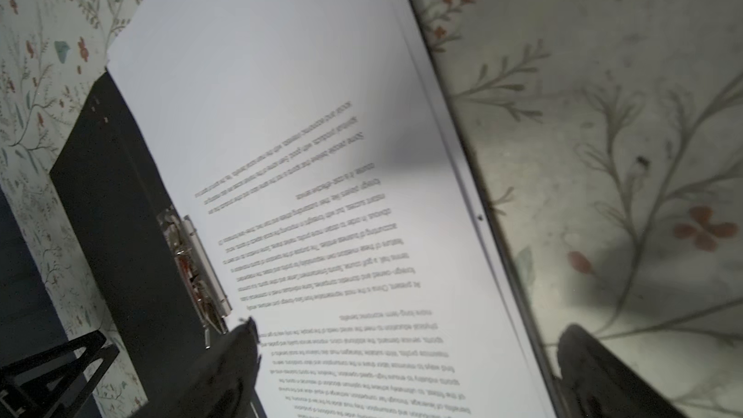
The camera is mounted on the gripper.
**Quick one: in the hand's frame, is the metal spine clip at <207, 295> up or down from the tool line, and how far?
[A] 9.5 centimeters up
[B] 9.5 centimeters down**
[B]

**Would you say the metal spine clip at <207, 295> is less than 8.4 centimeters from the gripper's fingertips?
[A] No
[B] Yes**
[A]

